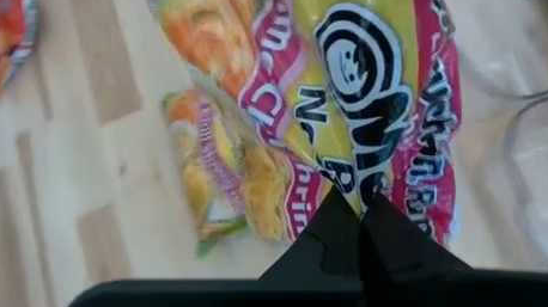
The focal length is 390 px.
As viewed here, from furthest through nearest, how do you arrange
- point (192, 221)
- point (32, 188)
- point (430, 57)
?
point (32, 188)
point (192, 221)
point (430, 57)

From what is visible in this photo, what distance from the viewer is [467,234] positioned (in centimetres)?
29.2

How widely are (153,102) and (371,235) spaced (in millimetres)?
332

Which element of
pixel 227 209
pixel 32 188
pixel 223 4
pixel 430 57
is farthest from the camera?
pixel 32 188

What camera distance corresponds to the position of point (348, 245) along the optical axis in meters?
0.07

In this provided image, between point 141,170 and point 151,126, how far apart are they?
0.136ft

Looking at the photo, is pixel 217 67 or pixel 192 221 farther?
pixel 192 221

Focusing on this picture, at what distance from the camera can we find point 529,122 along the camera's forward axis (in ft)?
0.96

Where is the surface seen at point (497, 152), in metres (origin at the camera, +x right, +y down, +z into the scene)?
(0.179, -0.001, 0.295)

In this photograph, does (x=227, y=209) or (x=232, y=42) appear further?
(x=227, y=209)

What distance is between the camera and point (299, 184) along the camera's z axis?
0.12 metres

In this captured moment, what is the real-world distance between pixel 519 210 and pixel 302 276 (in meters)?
0.29

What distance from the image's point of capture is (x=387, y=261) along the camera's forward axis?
2.54 inches

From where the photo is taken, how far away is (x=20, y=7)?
37.5 centimetres

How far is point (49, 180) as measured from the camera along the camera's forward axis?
382mm

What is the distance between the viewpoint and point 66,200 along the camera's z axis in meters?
0.38

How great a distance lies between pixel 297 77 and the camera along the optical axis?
0.332 ft

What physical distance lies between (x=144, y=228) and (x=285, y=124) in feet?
0.93

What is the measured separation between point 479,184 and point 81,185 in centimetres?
34.9

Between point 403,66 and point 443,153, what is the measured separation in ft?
0.13

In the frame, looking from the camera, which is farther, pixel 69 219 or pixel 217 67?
pixel 69 219

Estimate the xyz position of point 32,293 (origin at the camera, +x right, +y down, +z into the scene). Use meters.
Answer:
(-0.214, 0.124, 0.367)

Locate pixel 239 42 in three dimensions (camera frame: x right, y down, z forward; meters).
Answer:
(-0.010, -0.033, 0.116)
